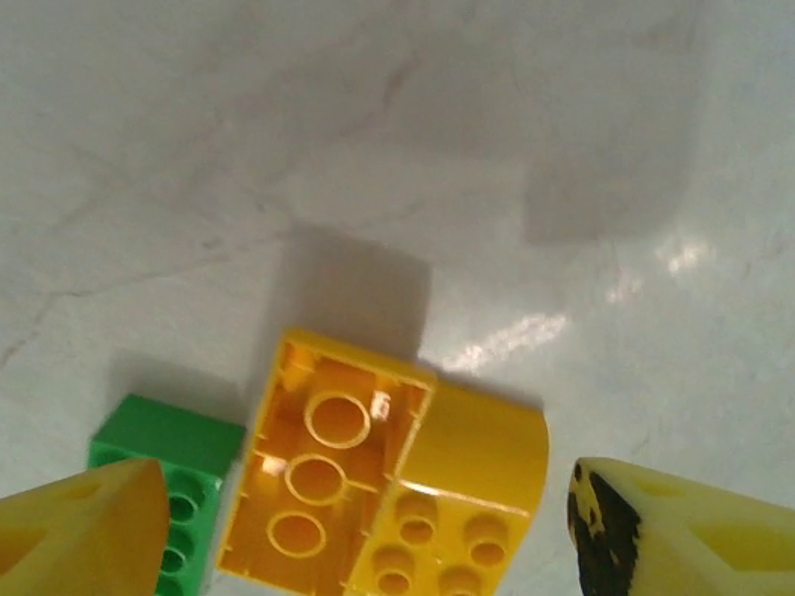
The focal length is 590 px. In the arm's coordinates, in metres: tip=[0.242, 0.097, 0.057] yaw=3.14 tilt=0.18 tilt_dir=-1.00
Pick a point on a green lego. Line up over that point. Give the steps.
Green lego: pixel (193, 445)
Where the gripper would land: (380, 388)
Gap right in the picture ≈ -0.045 m
Gap up in the picture ≈ -0.020 m
Picture right, in the arm's axes = (cos(yaw), sin(yaw)) = (cos(3.14), sin(3.14)) = (-1.000, 0.002)
Picture up, in the arm's axes = (-sin(yaw), cos(yaw)) = (-0.002, -1.000)
Move = gap right × picture right + gap up × picture up = -0.045 × (-1.000, 0.002) + (-0.020) × (-0.002, -1.000) = (0.045, 0.020) m
Goal = tip + move = (0.242, 0.097) + (0.045, 0.020) = (0.287, 0.117) m
Distance to move = √(0.045² + 0.020²) = 0.049 m
Lined up before the move (within 0.02 m)? 0.049 ≥ 0.02, so no
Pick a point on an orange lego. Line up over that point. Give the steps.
Orange lego: pixel (341, 408)
Where the gripper would land: (380, 388)
Gap right in the picture ≈ -0.008 m
Gap up in the picture ≈ -0.004 m
Picture right, in the arm's axes = (cos(yaw), sin(yaw)) = (cos(3.14), sin(3.14)) = (-1.000, 0.002)
Picture up, in the arm's axes = (-sin(yaw), cos(yaw)) = (-0.002, -1.000)
Move = gap right × picture right + gap up × picture up = -0.008 × (-1.000, 0.002) + (-0.004) × (-0.002, -1.000) = (0.008, 0.004) m
Goal = tip + move = (0.242, 0.097) + (0.008, 0.004) = (0.250, 0.101) m
Distance to move = √(0.008² + 0.004²) = 0.009 m
Lined up before the move (within 0.02 m)? 0.009 < 0.02, so yes
